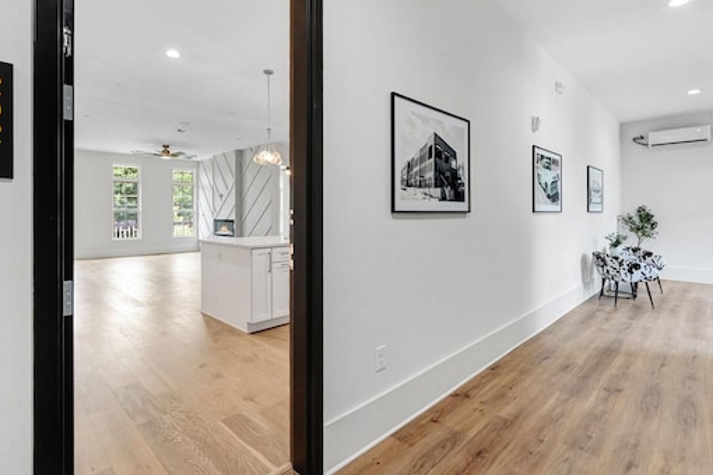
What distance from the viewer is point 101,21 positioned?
318 centimetres

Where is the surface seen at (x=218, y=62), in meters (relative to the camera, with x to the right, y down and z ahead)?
(-1.56, -1.99, 4.19)

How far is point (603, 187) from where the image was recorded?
6.06 meters

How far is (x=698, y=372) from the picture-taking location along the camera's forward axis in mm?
3010

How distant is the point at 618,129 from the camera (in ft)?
23.4

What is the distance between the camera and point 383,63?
2.06 m

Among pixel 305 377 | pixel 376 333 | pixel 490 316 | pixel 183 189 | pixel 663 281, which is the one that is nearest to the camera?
pixel 305 377

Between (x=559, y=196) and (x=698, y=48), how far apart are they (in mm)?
2003

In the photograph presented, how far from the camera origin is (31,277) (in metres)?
1.02

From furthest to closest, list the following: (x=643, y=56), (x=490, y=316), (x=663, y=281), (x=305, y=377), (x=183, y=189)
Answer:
1. (x=183, y=189)
2. (x=663, y=281)
3. (x=643, y=56)
4. (x=490, y=316)
5. (x=305, y=377)

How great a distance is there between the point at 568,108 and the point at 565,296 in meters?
2.28

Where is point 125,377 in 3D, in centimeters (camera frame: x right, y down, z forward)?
(-168, 101, 279)

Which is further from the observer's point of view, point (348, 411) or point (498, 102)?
point (498, 102)

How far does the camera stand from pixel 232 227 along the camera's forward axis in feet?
36.0

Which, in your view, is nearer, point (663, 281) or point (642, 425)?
point (642, 425)

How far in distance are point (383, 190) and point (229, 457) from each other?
5.11 ft

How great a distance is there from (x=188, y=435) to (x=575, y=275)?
4.61 m

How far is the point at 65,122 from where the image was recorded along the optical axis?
1.05 m

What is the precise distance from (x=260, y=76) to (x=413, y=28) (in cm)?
298

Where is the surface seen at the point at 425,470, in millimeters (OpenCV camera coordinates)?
(322, 1086, 1865)

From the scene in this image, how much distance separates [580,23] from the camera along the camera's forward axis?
339 cm

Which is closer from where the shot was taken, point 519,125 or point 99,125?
point 519,125

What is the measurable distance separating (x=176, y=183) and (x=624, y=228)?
38.4 feet
